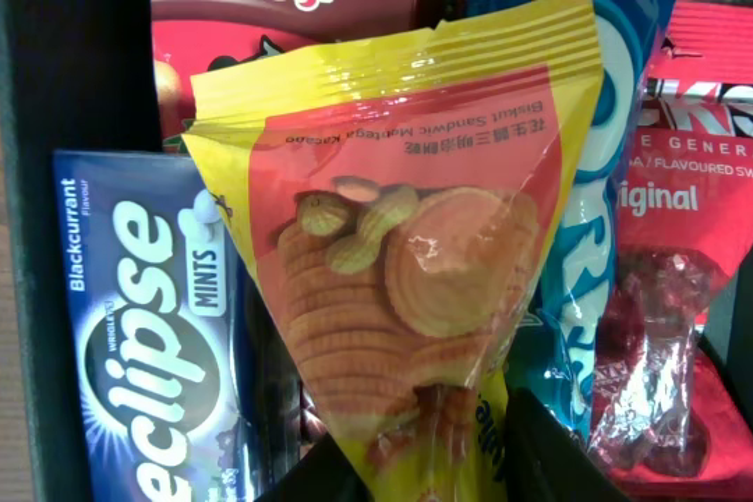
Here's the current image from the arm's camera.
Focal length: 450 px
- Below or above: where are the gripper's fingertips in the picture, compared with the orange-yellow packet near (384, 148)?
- Below
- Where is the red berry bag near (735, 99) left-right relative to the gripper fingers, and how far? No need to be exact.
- Right 0.08 meters
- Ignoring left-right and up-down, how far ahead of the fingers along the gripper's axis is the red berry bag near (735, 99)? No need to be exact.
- 0.07 meters
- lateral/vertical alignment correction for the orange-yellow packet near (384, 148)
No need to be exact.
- Left 0.01 meters, up 0.06 meters
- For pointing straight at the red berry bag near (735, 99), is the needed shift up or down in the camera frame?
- Up
